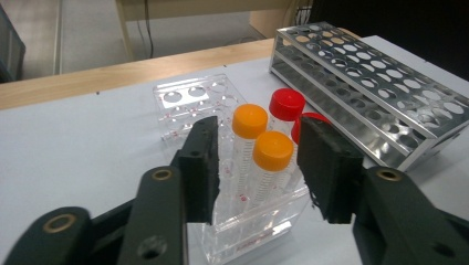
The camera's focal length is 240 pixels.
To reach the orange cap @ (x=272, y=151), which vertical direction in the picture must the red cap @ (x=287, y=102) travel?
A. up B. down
B
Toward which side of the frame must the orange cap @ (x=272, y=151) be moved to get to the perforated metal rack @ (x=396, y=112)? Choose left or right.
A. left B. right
B
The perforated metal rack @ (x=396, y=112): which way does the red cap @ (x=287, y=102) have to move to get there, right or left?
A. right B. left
A
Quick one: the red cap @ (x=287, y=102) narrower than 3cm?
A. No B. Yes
B
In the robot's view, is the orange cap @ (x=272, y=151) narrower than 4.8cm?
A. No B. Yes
B
